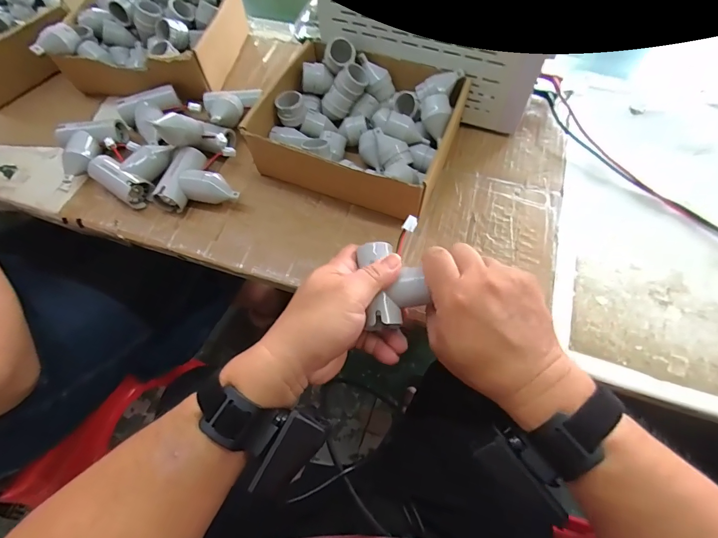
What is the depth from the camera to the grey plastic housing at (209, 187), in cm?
42.8
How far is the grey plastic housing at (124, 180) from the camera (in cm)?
43.7
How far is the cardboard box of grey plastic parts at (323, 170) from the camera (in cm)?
44.1
